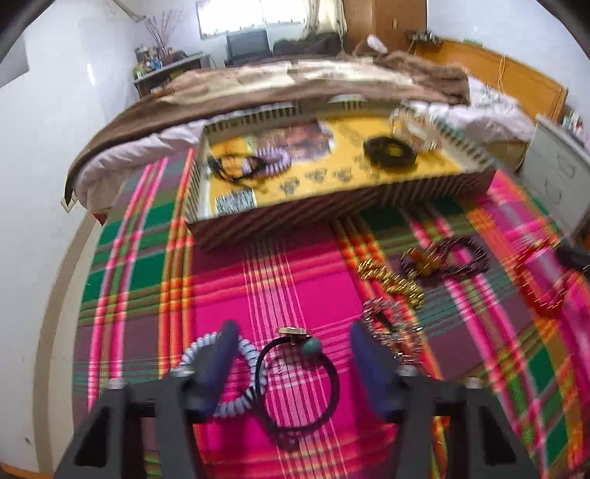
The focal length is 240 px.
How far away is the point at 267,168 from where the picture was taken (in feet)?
0.787

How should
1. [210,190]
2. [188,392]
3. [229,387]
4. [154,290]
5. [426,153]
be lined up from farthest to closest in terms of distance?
[426,153]
[210,190]
[154,290]
[229,387]
[188,392]

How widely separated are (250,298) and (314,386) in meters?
0.071

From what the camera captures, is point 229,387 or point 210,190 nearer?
point 229,387

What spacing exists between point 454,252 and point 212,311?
192mm

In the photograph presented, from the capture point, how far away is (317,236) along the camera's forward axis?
186 mm

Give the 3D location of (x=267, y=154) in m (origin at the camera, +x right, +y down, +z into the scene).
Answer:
(-0.031, -0.097, 0.258)

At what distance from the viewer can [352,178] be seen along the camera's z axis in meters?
0.228

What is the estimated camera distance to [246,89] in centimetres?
76.3

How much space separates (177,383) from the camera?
6.2 cm

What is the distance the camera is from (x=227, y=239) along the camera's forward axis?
0.179m

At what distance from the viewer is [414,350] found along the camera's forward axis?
11.9 centimetres

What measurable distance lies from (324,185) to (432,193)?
10.6cm

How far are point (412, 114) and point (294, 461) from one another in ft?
1.207

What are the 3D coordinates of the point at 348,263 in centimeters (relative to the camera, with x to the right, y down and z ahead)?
(3.8, 1.7, 16.7)

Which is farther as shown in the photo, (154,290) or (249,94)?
(249,94)

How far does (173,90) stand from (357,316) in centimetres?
113.3

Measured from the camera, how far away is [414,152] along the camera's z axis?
0.241 metres

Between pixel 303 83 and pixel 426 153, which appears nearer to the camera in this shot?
pixel 426 153

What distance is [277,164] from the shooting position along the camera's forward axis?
24.3cm

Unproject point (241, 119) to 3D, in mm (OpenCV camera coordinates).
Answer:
(-80, -182, 319)

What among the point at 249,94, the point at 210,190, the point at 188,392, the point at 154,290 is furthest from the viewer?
the point at 249,94

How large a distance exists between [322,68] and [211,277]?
1389 mm
